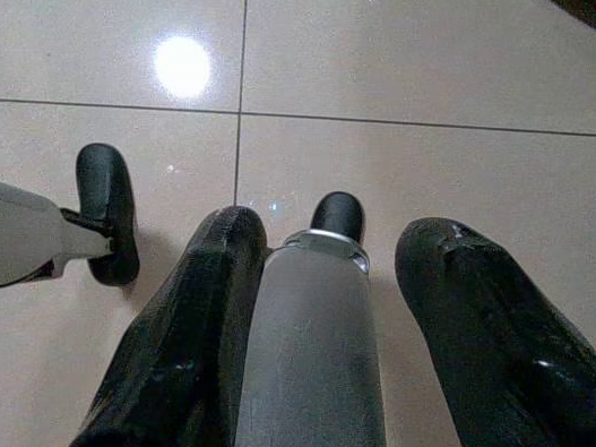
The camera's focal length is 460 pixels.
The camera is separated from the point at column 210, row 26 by 591mm.
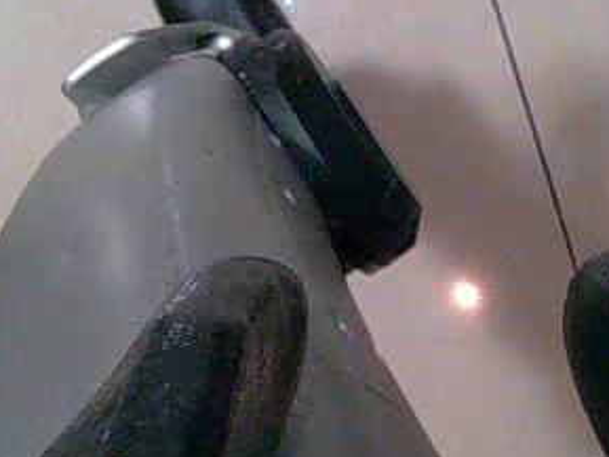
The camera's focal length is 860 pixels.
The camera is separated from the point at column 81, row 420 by 79mm.
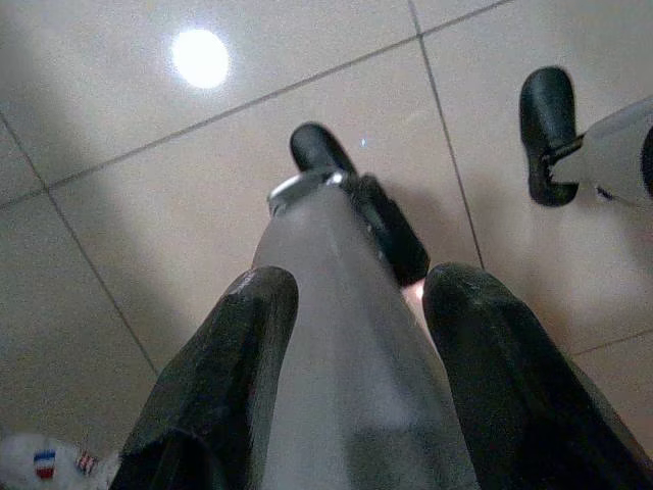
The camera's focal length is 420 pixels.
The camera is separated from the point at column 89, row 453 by 671mm.
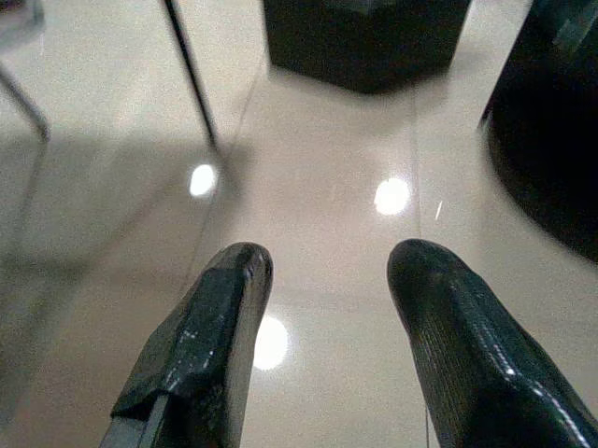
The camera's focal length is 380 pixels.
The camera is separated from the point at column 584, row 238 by 864mm.
